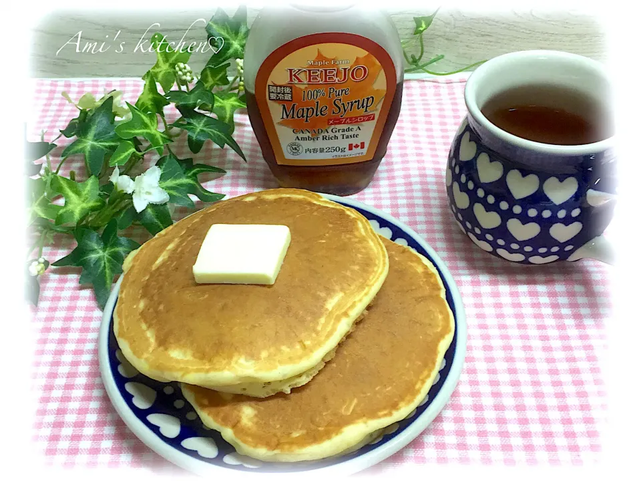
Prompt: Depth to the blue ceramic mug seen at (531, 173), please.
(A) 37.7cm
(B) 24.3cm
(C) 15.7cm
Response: (A)

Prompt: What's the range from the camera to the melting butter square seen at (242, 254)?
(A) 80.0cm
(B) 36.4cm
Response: (B)

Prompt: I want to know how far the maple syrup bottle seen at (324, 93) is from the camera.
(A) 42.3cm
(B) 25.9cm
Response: (A)

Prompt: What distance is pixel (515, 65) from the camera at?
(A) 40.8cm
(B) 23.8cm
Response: (A)

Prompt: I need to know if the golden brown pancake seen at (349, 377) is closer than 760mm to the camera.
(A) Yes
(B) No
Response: (A)

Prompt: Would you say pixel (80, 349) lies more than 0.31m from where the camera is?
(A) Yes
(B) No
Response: (A)

